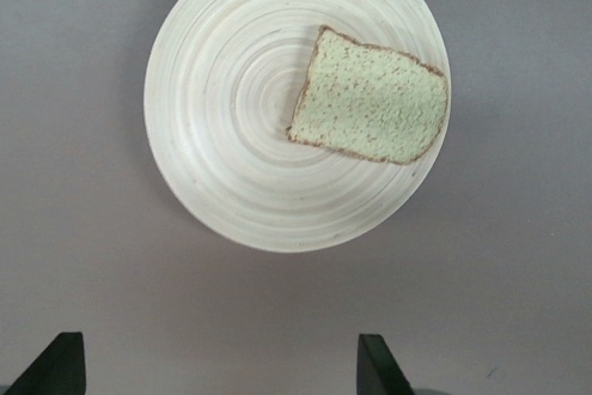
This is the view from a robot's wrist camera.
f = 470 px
The left/right displacement of the bread at pixel (372, 103) relative to the tool tip is 130 mm to the right.
Along the gripper's pointing direction, the bread at pixel (372, 103) lies ahead of the fingertips by 304 mm.
The plate at pixel (231, 49) lies at roughly 454 mm from the camera.
